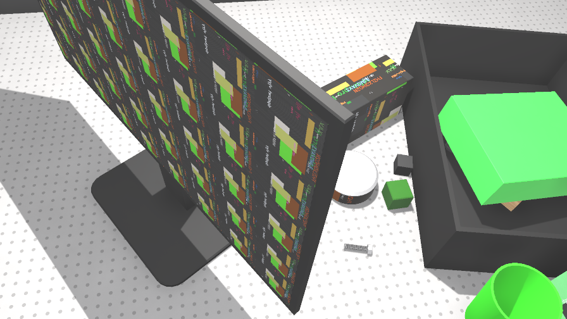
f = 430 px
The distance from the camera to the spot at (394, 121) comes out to 77.5 cm.
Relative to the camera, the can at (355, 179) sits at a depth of 65.7 cm.
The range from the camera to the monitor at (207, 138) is 35.9 cm.
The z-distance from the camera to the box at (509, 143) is 63.0 cm.
